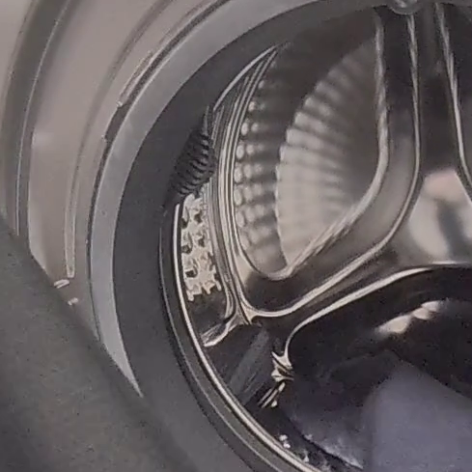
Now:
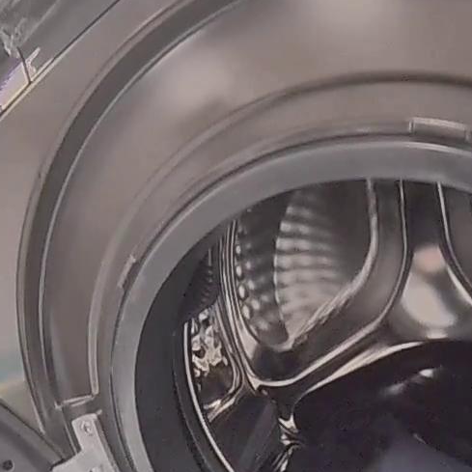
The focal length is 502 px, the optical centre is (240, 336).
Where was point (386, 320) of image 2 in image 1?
[391, 245]
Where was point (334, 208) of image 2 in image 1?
[345, 120]
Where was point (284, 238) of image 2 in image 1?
[289, 149]
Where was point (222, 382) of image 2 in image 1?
[214, 310]
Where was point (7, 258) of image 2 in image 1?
out of view
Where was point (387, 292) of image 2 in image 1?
[394, 215]
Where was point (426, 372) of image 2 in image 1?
[431, 304]
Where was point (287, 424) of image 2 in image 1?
[280, 359]
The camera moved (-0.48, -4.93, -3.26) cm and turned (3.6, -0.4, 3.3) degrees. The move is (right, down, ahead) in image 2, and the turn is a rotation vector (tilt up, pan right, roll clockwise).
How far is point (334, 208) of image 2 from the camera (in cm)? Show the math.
In image 1: (345, 120)
Lens distortion: too large to triangulate
Depth ≈ 49.2 cm
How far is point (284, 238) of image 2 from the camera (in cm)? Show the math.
In image 1: (289, 149)
Lens distortion: too large to triangulate
Depth ≈ 53.2 cm
